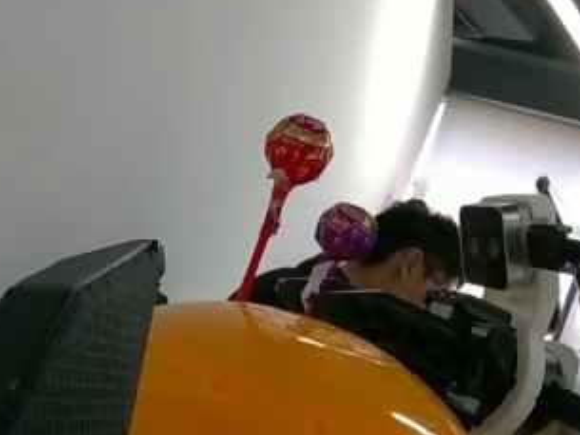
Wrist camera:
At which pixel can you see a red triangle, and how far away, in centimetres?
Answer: This image doesn't seem to have a red triangle in it.
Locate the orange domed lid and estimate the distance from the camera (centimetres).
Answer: (301, 430), 22 centimetres
